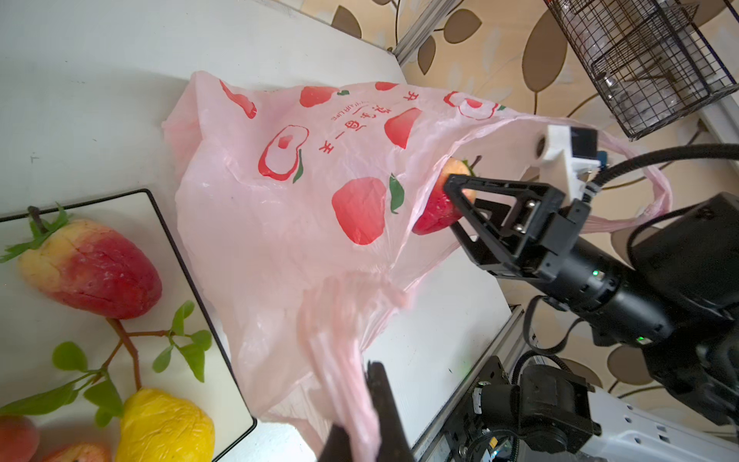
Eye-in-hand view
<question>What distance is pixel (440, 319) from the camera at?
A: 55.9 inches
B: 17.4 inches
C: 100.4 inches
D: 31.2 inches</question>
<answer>B</answer>
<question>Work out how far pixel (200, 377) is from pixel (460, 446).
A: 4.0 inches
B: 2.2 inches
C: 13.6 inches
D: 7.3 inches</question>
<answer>C</answer>
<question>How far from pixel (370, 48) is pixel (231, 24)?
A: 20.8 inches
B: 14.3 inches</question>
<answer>B</answer>
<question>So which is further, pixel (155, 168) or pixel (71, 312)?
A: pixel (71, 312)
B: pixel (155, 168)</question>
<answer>B</answer>
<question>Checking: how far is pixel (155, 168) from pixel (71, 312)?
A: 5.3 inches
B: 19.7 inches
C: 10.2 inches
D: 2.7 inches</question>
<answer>A</answer>
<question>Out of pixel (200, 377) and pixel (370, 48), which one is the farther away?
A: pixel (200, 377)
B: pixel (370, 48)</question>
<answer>B</answer>
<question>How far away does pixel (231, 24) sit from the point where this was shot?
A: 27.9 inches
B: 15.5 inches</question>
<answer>B</answer>
